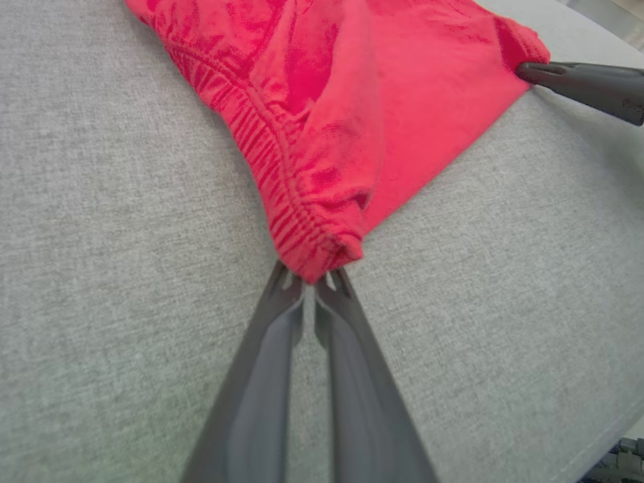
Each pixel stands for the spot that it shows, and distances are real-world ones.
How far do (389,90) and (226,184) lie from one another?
10.3 centimetres

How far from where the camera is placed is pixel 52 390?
0.079 metres

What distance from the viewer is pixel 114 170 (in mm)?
110

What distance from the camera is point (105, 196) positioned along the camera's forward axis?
10.5 centimetres

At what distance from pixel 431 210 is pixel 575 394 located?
9.2 cm

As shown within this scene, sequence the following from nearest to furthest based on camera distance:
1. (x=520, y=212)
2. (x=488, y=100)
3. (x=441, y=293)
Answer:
(x=441, y=293) < (x=520, y=212) < (x=488, y=100)

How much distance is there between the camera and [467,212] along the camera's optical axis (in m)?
0.152

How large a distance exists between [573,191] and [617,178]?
5.4 cm

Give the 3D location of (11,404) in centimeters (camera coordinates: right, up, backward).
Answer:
(-7.8, -4.2, -7.5)

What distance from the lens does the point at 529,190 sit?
17.3cm

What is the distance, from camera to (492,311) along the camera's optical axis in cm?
13.5

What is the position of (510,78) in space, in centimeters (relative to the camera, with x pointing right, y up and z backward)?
(12.5, 10.8, -21.9)

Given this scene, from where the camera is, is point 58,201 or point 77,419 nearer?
point 77,419

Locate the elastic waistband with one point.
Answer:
[299,221]

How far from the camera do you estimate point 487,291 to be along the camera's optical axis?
138 mm

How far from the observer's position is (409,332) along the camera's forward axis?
11.9 centimetres

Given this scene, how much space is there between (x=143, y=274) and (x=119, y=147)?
5.2cm

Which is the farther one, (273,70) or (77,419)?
(273,70)
